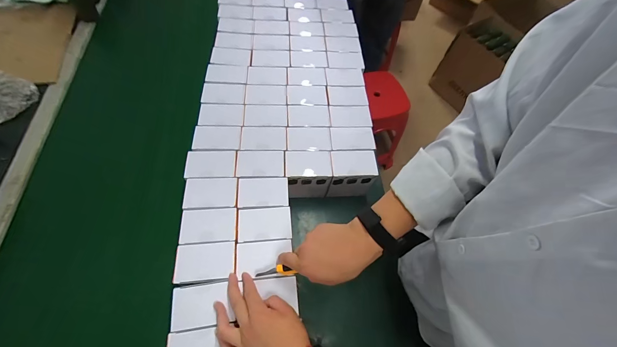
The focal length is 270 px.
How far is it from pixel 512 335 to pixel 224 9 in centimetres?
91.9

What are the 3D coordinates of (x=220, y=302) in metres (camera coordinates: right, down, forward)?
(-0.141, 0.206, 0.428)

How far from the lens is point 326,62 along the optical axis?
70.9 cm

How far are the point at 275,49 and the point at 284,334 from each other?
0.663 m

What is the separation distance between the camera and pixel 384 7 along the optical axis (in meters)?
1.342

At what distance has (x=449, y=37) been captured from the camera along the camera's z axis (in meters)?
2.374

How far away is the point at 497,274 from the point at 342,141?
0.392 metres

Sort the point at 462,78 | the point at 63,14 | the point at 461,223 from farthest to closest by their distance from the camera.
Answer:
the point at 462,78, the point at 63,14, the point at 461,223

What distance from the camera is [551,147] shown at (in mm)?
217

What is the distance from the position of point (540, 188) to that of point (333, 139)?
41.1cm

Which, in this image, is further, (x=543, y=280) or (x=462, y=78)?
(x=462, y=78)

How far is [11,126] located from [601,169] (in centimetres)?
106.6

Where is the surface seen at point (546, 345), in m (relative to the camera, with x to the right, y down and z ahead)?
(0.194, 0.140, 0.218)

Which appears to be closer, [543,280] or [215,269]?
[543,280]

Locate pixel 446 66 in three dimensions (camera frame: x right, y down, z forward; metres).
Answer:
(0.930, -0.720, 1.806)

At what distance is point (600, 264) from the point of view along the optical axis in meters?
0.175

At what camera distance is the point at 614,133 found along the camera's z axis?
180mm

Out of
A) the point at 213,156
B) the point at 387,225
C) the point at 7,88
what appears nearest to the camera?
the point at 387,225

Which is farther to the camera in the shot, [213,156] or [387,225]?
[213,156]

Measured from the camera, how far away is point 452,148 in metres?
0.338

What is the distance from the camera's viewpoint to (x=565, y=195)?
20.7 centimetres

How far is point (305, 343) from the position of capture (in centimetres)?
36.3

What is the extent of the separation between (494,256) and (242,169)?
438mm
